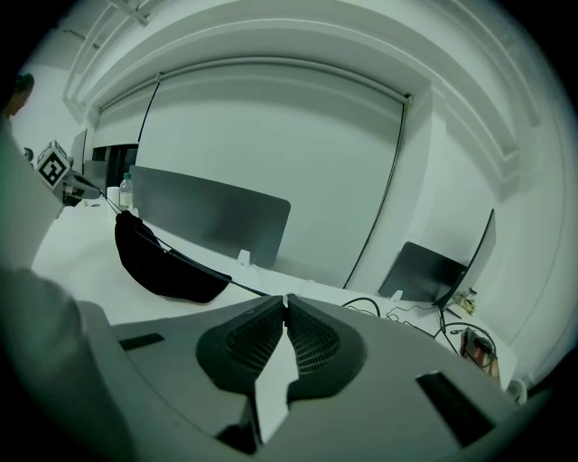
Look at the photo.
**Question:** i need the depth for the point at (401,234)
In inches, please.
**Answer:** Close to 17.8 in.

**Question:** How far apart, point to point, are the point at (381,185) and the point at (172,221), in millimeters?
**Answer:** Best guess: 948 mm.

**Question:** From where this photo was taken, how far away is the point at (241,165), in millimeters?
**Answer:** About 619 mm.

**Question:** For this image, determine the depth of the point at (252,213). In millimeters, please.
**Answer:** The point at (252,213) sits about 405 mm away.

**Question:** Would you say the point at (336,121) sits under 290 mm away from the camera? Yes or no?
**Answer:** no

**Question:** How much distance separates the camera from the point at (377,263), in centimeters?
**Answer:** 54.3 cm.

